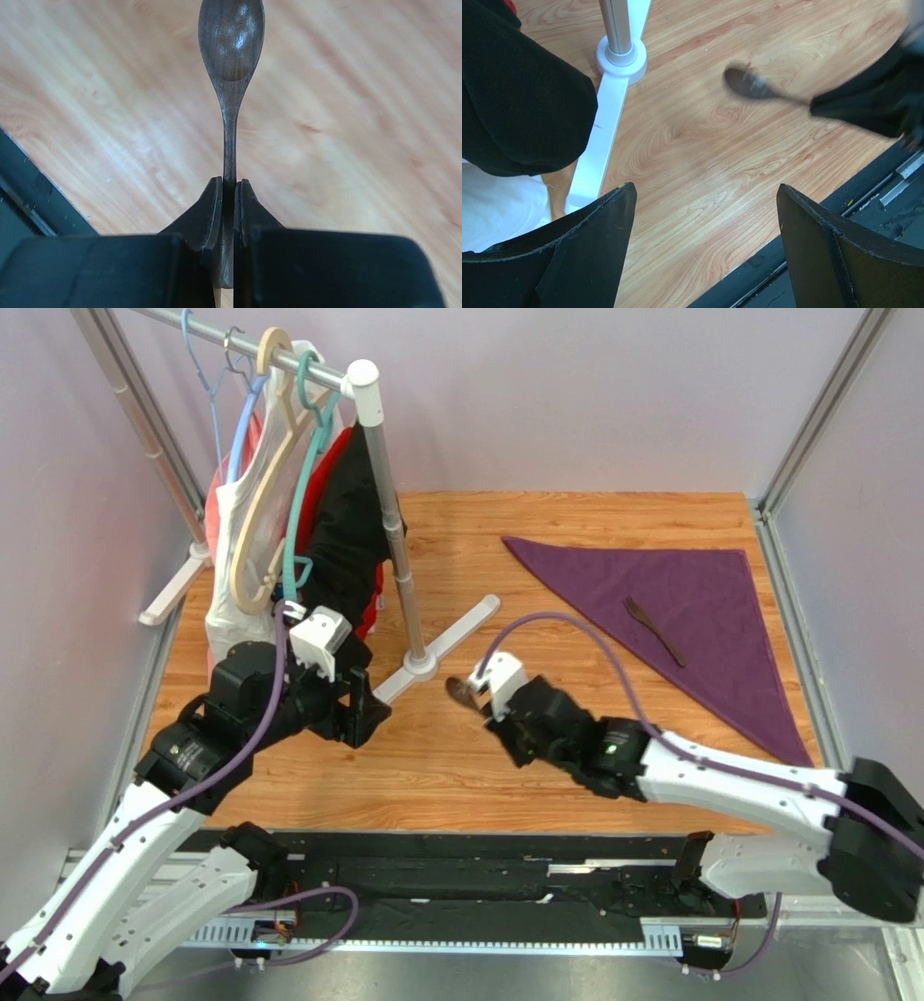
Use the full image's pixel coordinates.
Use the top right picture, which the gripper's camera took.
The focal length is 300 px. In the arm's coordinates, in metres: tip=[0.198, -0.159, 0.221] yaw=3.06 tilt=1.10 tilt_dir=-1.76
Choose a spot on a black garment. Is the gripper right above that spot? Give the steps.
Black garment: pixel (488, 87)
Where the gripper would land: (667, 206)
Error right in the picture ~ -0.090 m
Error up in the picture ~ 0.035 m
Picture right, in the arm's axes = (cos(yaw), sin(yaw)) = (cos(3.06), sin(3.06)) = (-0.997, 0.082)
Picture up, in the arm's axes = (-sin(yaw), cos(yaw)) = (-0.082, -0.997)
Move = error right * picture right + error up * picture up = -0.090 * (-0.997, 0.082) + 0.035 * (-0.082, -0.997) = (0.087, -0.042) m
Target = tip + move = (0.198, -0.159) + (0.087, -0.042) = (0.285, -0.201) m
Distance to move = sqrt(0.087**2 + (-0.042)**2) = 0.097 m
Lined up (within 0.02 m)? 0.097 >= 0.02, so no
